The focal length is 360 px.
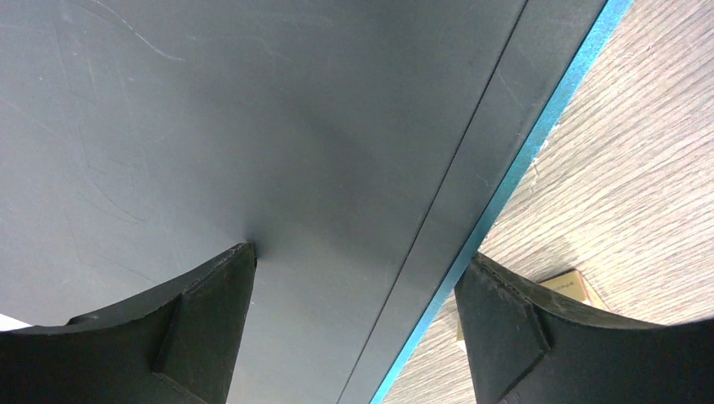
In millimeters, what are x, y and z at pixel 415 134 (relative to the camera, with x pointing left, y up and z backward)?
(-17, 20, -105)

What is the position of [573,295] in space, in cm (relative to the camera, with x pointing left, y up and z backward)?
(-9.6, -4.0, -16.0)

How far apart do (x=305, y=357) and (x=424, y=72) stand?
0.486ft

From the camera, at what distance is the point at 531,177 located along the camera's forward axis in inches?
5.84

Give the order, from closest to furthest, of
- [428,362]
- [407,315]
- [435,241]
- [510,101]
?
[510,101], [435,241], [407,315], [428,362]

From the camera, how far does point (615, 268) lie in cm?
16.2

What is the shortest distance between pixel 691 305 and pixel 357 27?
0.19 m

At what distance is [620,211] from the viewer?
147 mm

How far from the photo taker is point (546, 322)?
7.2 cm

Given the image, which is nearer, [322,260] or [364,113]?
[364,113]

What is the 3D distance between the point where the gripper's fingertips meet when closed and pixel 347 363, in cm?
6.5

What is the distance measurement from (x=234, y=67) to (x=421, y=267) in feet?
0.29

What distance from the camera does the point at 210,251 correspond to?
15.7 cm

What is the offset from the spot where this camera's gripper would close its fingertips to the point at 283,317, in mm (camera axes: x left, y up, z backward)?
(32, -35, -19)

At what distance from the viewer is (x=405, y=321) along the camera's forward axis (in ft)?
0.49

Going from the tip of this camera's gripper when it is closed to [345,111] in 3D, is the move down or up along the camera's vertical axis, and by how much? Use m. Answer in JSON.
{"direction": "up", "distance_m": 0.045}

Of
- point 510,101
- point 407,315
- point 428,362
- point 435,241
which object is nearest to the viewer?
point 510,101

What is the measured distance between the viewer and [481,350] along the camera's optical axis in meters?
0.11

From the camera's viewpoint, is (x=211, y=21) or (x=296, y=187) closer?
(x=211, y=21)

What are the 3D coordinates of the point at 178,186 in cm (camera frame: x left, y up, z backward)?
(6.9, 0.7, -14.1)

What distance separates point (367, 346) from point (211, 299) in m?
0.09

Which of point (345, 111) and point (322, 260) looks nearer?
point (345, 111)

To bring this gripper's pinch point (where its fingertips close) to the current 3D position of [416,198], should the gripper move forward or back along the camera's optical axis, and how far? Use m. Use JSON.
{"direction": "back", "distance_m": 0.033}

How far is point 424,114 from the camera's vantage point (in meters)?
0.10

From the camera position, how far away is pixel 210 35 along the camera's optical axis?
104 millimetres

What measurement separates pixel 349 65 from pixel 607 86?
0.09m

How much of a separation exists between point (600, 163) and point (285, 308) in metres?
0.14
